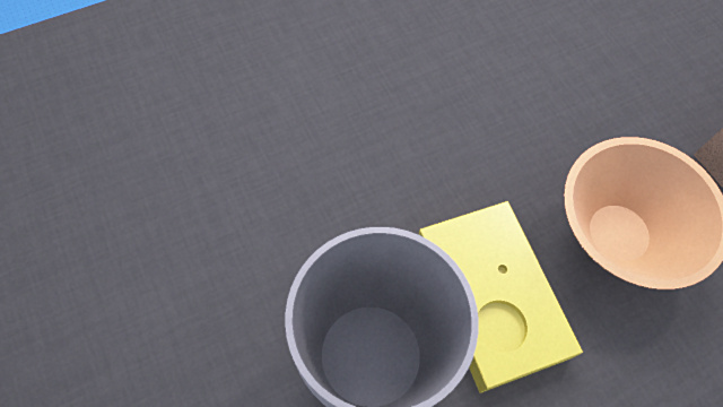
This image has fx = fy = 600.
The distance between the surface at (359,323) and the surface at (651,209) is 20.2 cm.
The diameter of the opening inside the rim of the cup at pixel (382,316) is 7.8 cm.
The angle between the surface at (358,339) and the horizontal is 0°.
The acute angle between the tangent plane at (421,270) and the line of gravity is 3°.
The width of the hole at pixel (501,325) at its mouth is 3.0 cm.
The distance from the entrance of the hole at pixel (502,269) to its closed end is 0.4 cm.
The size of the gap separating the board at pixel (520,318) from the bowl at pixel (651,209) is 2.6 cm.
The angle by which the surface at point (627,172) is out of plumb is 34°.
